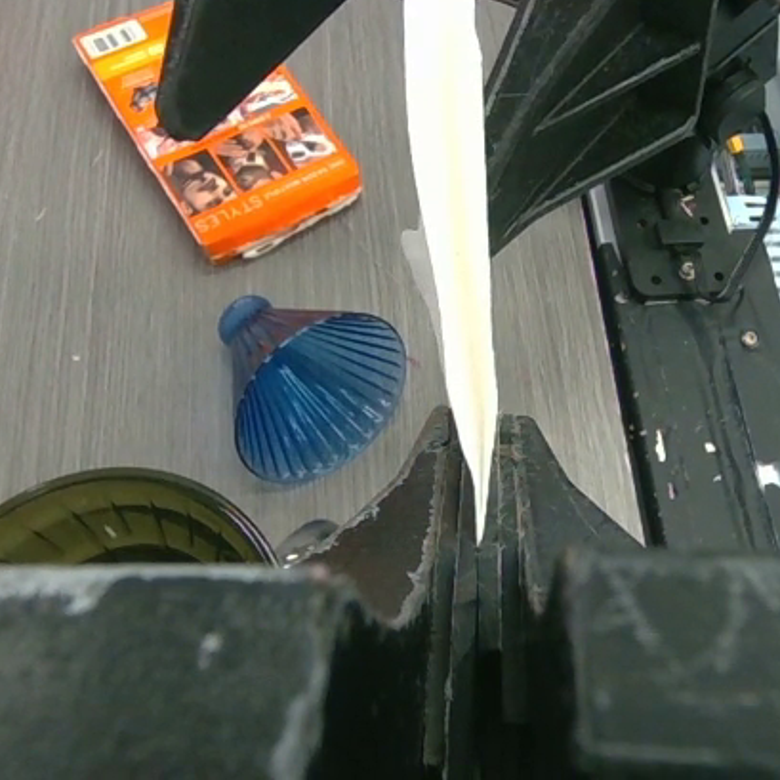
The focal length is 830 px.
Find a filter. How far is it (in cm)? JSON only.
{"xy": [317, 359], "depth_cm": 40.4}
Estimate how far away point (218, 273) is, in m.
0.467
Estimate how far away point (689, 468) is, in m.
0.449
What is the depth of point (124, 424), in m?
0.422
